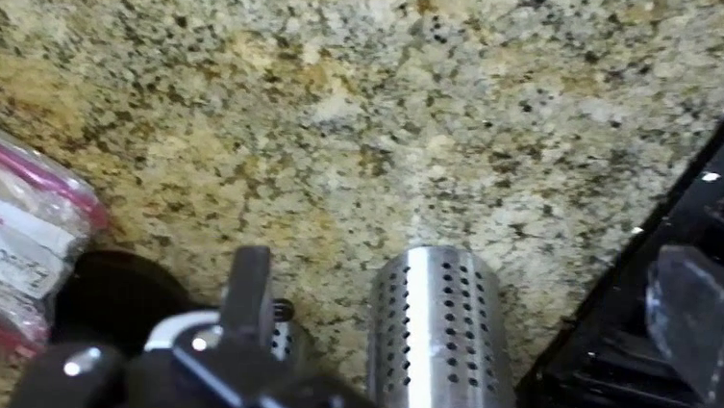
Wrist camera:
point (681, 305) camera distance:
5.9 in.
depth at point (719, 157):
21.7 in.
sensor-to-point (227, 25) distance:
20.3 in.
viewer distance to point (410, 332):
22.3 in.
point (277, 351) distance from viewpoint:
26.0 in.
